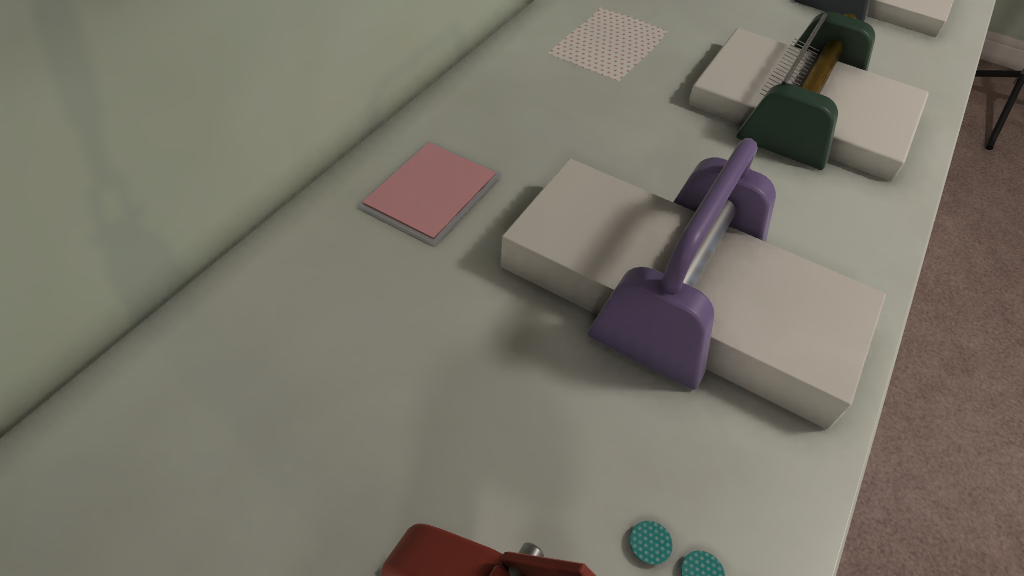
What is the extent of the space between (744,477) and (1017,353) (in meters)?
1.662

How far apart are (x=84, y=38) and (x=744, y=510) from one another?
64.0 cm

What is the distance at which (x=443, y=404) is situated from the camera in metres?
0.614

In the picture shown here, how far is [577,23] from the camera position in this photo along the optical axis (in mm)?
1044

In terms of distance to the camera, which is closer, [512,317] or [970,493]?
[512,317]

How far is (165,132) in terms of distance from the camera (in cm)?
58.6

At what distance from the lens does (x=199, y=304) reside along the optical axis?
2.199 ft

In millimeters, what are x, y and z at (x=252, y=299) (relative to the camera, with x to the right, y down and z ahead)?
(-265, 12, 678)

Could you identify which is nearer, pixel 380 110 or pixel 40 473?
pixel 40 473

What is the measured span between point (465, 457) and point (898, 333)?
0.469 metres

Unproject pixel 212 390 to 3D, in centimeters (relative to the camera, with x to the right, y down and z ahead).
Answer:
(-27.6, 9.4, 61.1)

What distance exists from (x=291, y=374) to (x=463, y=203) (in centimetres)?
27.5

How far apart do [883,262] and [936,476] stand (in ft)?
3.543

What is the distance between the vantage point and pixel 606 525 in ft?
1.810

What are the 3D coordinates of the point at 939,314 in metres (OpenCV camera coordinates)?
(1.193, 0.074, 1.852)

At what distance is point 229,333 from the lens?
2.134 feet

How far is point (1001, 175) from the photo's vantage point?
224.7 cm

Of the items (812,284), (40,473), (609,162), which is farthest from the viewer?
(609,162)

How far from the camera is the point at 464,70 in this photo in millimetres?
949

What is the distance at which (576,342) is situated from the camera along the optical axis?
0.665 meters

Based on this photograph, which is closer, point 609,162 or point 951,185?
point 609,162

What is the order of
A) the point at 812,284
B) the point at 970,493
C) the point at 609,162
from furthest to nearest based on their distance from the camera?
the point at 970,493, the point at 609,162, the point at 812,284

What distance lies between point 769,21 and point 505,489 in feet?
2.950
